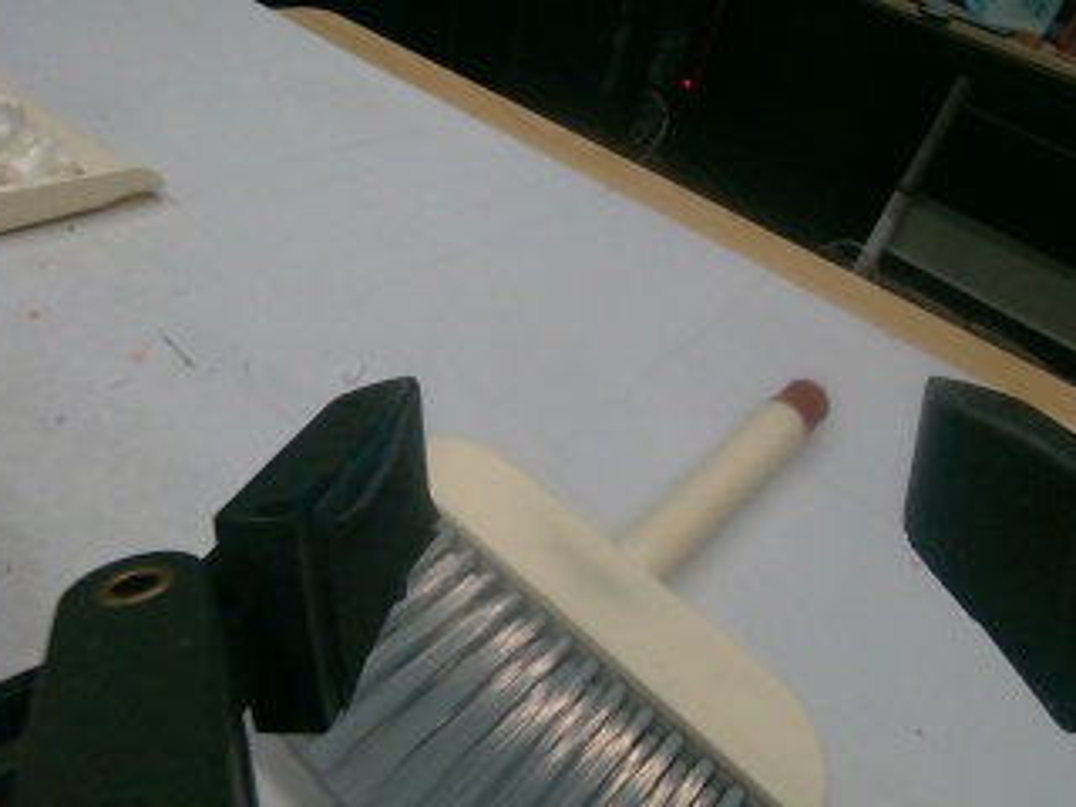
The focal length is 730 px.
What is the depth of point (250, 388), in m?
0.27
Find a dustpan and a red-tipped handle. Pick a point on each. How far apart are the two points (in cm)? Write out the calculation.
Dustpan: at (1, 152), depth ≈ 30.6 cm
Red-tipped handle: at (724, 469), depth ≈ 27.7 cm
Difference across the image ≈ 32.8 cm
Depth difference = 30.6 - 27.7 = 2.9 cm
Straight-line distance = √(difference across the image² + depth difference²) = √(32.8² + 2.9²) = 32.9 cm
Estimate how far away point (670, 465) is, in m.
0.29
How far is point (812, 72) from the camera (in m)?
1.60
